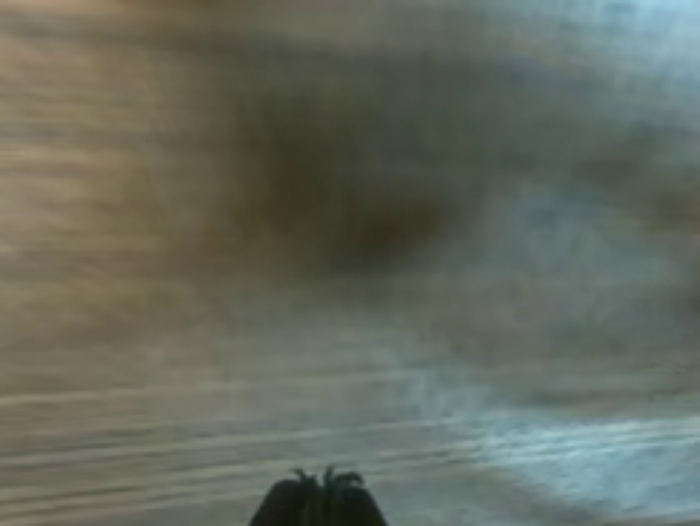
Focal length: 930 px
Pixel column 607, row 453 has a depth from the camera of 16 cm.
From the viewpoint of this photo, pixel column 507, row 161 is 12 cm away.
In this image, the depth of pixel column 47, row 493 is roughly 12 cm.
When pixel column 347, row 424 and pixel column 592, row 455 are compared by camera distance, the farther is pixel column 592, row 455.
